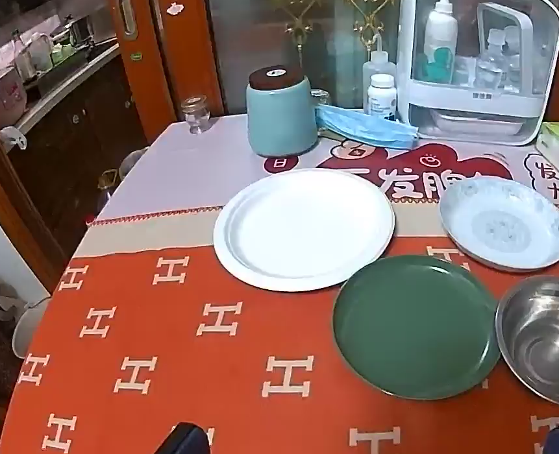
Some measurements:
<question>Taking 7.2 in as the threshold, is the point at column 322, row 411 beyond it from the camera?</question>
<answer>Yes.</answer>
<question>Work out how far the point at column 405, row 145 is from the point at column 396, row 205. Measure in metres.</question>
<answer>I get 0.154 m.</answer>
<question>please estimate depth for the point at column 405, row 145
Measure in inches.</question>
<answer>Approximately 25.0 in.</answer>
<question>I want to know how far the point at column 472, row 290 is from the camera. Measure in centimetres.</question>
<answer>I'd estimate 39.3 cm.</answer>
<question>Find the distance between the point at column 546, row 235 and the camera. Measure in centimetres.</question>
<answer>I'd estimate 44.0 cm.</answer>
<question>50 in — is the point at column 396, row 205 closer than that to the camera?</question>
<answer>Yes.</answer>
